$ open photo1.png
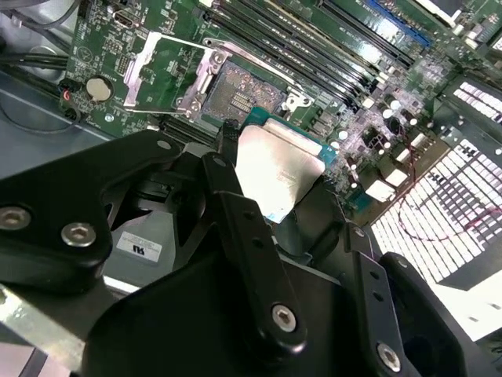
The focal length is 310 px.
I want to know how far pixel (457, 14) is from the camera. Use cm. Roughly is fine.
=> 17
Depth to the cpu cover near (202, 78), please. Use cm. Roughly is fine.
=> 26
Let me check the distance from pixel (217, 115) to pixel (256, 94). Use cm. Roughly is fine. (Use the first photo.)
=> 4
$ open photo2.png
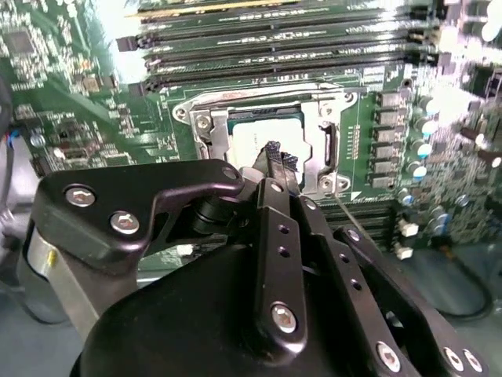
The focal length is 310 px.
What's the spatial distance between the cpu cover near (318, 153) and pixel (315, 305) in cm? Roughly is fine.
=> 12
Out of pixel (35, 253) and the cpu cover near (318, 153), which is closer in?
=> pixel (35, 253)
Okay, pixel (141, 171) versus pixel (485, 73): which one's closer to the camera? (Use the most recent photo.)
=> pixel (141, 171)
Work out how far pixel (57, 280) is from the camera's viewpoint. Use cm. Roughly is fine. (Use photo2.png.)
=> 7
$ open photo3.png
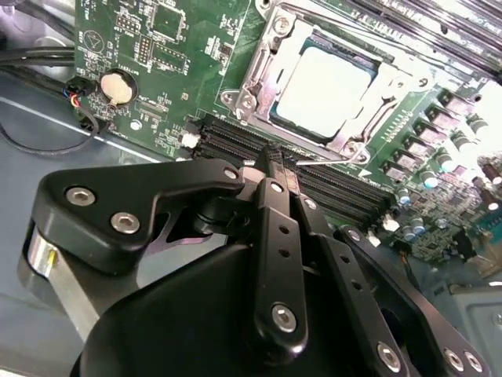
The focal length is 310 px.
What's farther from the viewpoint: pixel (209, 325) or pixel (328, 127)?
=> pixel (328, 127)
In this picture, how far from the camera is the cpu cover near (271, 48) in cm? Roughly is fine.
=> 16
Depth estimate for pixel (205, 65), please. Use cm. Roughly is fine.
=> 18
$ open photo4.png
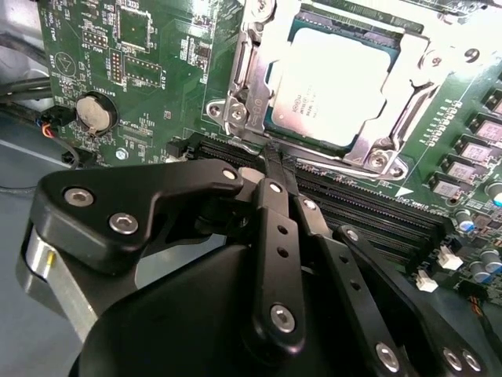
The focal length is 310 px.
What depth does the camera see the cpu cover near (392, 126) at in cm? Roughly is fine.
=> 13
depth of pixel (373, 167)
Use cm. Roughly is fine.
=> 15
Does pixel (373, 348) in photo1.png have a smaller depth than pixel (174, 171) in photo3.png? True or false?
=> True
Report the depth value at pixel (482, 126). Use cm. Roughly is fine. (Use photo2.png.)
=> 18
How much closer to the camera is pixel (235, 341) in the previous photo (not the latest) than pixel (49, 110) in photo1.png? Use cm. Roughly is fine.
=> 21
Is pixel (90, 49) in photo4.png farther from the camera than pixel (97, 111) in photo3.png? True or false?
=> False
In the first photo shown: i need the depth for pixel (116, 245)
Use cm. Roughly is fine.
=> 21
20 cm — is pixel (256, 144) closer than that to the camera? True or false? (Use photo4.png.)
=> True
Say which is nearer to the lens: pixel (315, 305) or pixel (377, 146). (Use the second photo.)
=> pixel (315, 305)
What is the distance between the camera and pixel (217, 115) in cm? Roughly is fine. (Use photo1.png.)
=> 28
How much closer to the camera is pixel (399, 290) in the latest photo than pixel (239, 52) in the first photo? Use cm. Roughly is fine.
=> 15
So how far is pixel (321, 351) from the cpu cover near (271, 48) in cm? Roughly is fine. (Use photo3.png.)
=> 15
